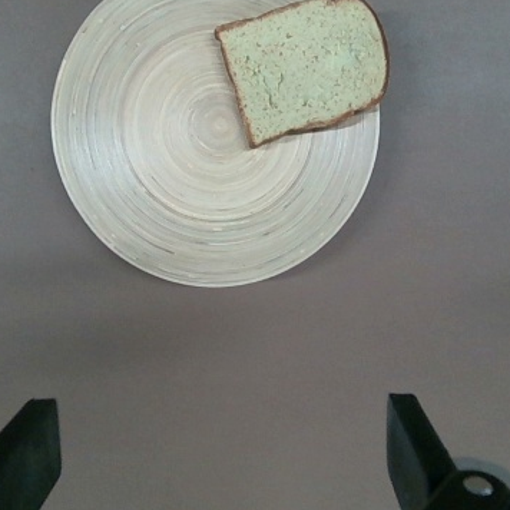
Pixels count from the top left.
In reality, the bread is 141mm wide.
The depth of the bread is 494mm.
From where the picture was taken, the plate is about 541mm away.
